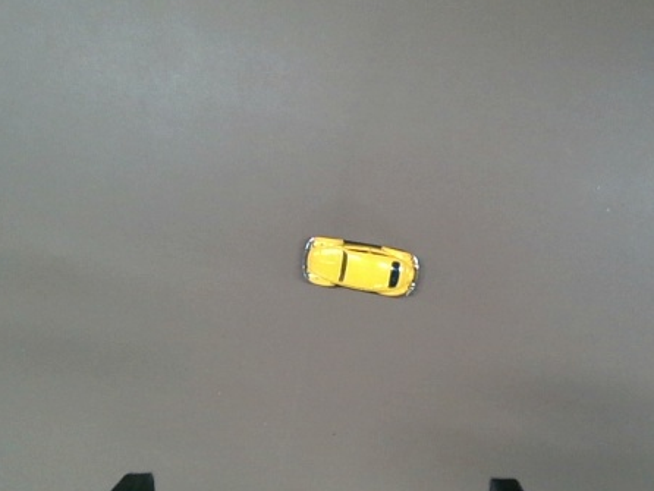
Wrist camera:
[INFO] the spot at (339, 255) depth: 0.543 m.
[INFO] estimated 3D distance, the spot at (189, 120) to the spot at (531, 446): 0.483 m.
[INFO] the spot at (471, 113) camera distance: 0.550 m.
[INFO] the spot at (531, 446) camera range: 0.567 m.
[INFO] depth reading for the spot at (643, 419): 0.552 m.
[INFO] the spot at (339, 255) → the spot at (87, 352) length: 0.296 m.
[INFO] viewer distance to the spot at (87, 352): 0.615 m.
